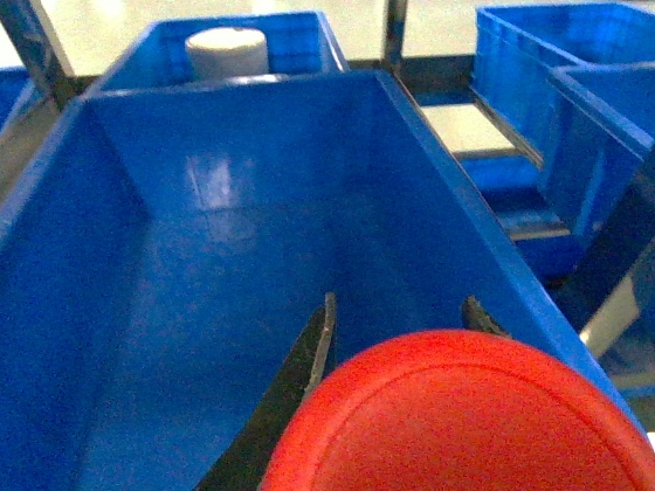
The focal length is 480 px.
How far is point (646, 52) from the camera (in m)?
0.90
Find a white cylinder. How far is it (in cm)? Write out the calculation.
Pixel: (225, 50)
Endpoints: (188, 56), (267, 48)
Apparent span = √((267 − 188)² + (56 − 48)²) = 79 px
Actual span ≈ 13.7 cm
Distance from the camera = focal length × actual span ÷ apparent span = 480 × 13.7 ÷ 79 = 83.2 cm
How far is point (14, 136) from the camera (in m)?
0.77
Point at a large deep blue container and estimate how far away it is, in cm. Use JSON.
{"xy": [146, 281], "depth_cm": 52.7}
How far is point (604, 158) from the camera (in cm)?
50.6
